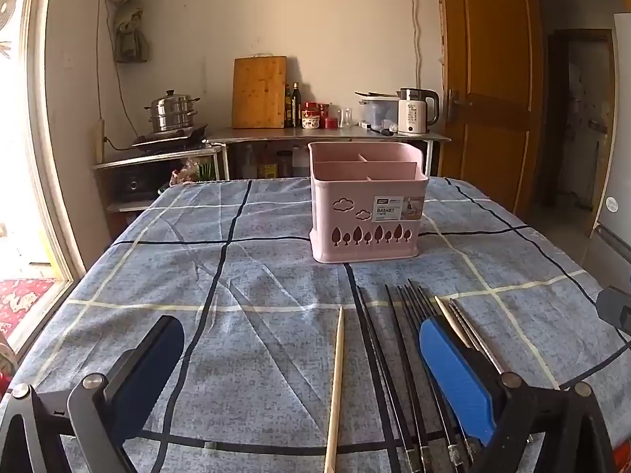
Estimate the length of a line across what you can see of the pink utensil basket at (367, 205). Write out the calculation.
Actual span ≈ 14.5 cm
Opposite edges: (311, 202), (424, 201)
Span in pixels = √((424 - 311)² + (202 - 201)²) = 113 px
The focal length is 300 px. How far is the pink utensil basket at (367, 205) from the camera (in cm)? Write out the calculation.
Distance = focal length × actual span / span in pixels = 300 × 14.5 / 113 = 38.5 cm
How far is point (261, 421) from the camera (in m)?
0.18
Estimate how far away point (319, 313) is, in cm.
29.1
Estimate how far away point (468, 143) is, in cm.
140.7
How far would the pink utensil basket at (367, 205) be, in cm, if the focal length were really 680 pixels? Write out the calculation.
Distance = focal length × actual span / span in pixels = 680 × 14.5 / 113 = 87.3 cm
